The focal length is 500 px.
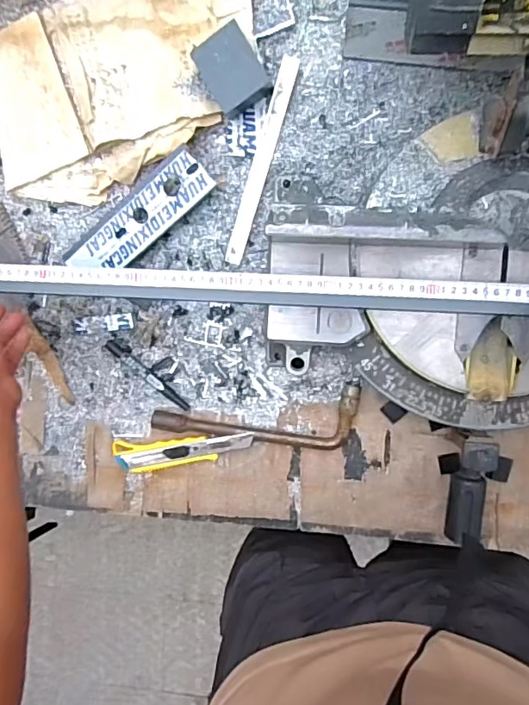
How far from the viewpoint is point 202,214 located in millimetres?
621

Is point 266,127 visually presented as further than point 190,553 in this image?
No

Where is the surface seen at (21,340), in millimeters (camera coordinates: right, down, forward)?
(-275, -14, 569)

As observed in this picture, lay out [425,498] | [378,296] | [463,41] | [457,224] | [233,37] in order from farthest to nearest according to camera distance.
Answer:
[425,498] > [233,37] > [378,296] > [457,224] > [463,41]

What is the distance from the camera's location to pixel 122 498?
65.6 cm

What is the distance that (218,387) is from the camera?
2.085 feet

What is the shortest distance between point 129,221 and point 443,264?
0.366m

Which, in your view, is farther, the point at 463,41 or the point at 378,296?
the point at 378,296

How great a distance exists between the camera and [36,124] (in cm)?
63.0

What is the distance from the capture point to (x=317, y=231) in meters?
0.462

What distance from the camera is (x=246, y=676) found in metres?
0.508

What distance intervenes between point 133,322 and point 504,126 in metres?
0.455

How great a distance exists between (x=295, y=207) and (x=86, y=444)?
405 millimetres

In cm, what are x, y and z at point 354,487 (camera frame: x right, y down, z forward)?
(11.2, 16.8, 62.7)

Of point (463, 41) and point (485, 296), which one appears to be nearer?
point (463, 41)

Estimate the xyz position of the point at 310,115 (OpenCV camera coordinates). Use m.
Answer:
(0.053, -0.272, 0.577)

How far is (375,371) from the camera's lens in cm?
55.6

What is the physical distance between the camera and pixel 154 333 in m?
0.641

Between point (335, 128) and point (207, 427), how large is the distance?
1.258 feet

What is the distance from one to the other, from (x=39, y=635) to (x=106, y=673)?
0.746 ft

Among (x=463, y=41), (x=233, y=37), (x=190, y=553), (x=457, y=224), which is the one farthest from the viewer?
(x=190, y=553)

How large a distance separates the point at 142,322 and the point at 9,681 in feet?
1.319

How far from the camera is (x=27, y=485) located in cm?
67.1
